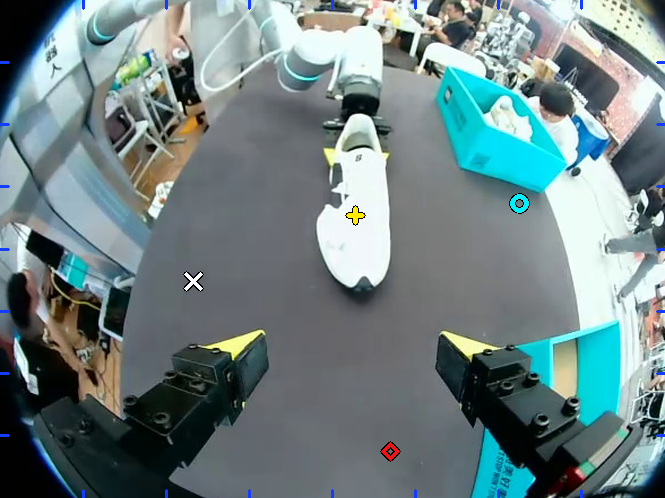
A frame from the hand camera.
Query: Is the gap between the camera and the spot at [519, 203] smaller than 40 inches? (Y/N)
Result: Y
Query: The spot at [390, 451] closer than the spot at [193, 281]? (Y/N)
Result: Y
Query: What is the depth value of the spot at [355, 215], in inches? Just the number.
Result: 12.6
